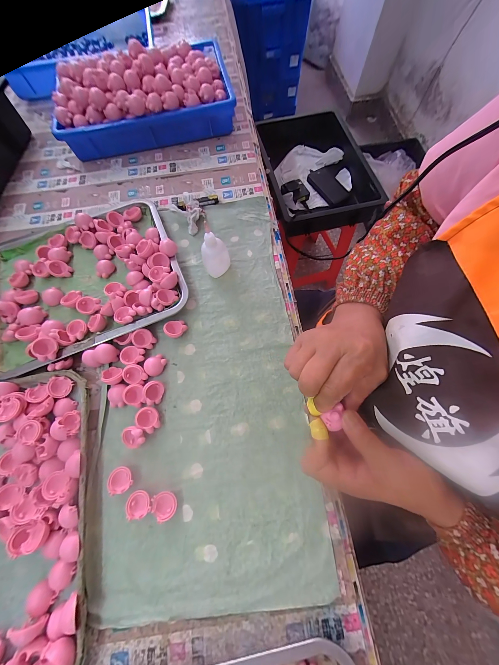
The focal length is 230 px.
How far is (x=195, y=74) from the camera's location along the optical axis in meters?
0.459

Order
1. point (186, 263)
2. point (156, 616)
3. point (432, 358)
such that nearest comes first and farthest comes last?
point (432, 358) → point (156, 616) → point (186, 263)

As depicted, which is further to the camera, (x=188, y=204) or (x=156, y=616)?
(x=188, y=204)

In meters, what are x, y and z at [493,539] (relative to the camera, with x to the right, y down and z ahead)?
(0.208, 0.176, 0.197)

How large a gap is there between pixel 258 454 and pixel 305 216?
24.22 inches

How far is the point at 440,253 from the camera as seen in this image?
20.4 cm

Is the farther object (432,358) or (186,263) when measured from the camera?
(186,263)

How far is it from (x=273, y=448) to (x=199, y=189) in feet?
1.613

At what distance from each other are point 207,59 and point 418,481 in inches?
31.03

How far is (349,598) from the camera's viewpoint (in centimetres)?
26.0

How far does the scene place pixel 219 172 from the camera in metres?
0.477

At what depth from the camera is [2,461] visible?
0.295 m

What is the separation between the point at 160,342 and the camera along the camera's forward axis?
1.193ft

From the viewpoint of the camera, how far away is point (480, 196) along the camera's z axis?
0.185m

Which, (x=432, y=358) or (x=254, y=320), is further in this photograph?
(x=254, y=320)

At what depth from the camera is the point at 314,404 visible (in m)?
0.232

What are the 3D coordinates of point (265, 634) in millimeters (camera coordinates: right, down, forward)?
(18, 329, 253)

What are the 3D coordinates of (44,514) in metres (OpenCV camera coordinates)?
(-0.240, 0.213, 0.271)

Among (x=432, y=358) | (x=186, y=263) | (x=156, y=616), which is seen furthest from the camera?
(x=186, y=263)

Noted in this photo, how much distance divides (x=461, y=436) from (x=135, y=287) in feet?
1.418

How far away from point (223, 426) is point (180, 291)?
0.218 metres

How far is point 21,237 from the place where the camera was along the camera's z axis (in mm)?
430

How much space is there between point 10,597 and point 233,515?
0.260 metres
